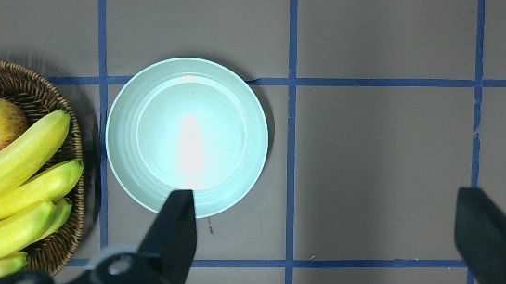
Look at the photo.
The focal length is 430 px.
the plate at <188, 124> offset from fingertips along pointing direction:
37 centimetres
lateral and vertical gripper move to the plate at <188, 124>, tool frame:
15 centimetres to the left, 8 centimetres down
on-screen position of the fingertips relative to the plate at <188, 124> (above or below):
below
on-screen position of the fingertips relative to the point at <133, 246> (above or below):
above
